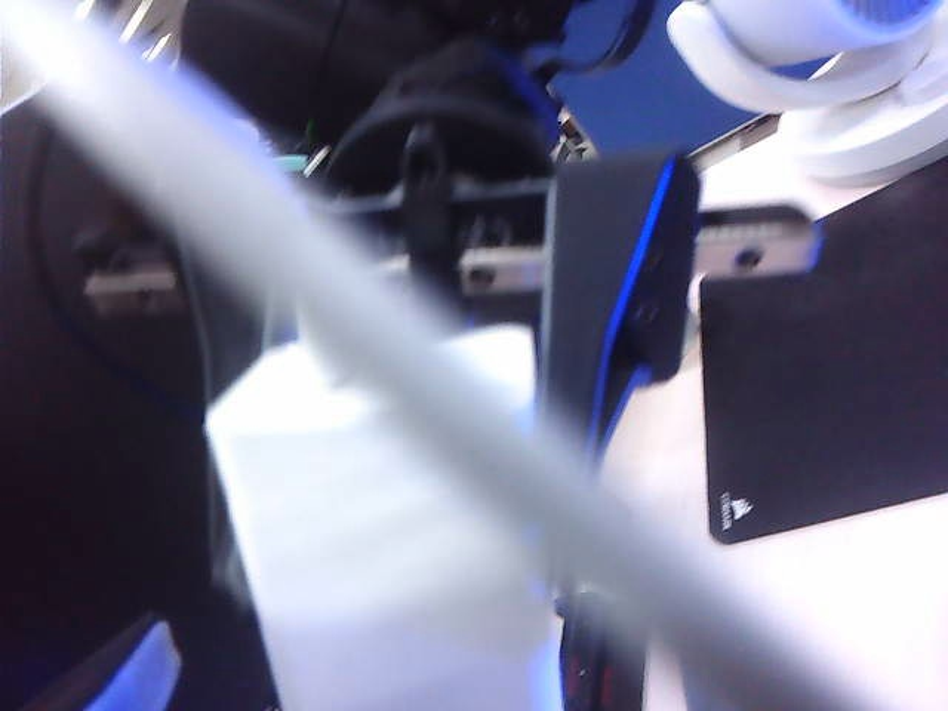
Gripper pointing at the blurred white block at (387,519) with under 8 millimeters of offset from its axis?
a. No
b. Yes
a. No
